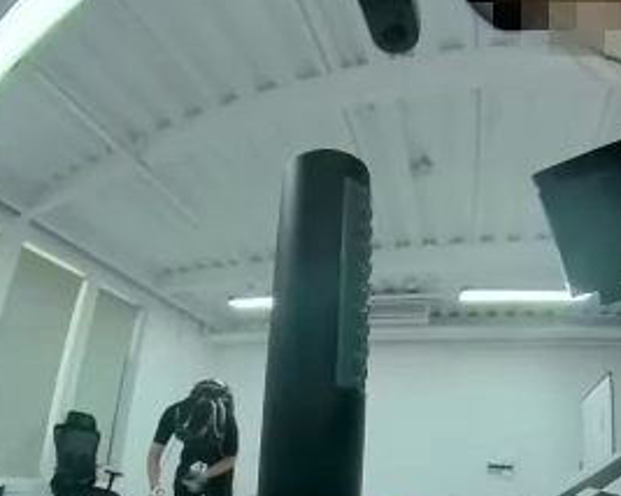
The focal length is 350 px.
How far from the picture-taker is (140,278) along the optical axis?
3886mm

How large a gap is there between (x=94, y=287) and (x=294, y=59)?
3083 millimetres

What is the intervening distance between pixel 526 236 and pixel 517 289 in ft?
1.595

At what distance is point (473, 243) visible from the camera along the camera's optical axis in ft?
10.304

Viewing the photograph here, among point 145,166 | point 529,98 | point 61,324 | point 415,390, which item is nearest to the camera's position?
point 529,98

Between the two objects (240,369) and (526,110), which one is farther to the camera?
(240,369)

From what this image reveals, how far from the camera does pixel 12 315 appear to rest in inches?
103.43

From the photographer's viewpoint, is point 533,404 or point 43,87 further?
point 533,404

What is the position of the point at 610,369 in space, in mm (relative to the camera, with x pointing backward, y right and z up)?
(-3332, 3602, -1163)

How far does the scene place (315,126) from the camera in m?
2.343

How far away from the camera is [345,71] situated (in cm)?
196.6

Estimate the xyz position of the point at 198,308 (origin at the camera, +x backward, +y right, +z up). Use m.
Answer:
(-4.660, -1.536, -0.784)

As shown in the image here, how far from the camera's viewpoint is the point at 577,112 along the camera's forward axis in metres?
1.939

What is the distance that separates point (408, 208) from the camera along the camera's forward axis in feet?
9.567

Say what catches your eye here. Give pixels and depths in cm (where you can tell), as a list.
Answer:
- office chair [80,469]: 249.5 cm
- strip light [19,33]

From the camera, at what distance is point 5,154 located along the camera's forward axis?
2422 millimetres

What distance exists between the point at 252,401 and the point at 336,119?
363.7 cm

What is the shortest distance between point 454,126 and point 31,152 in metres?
3.068
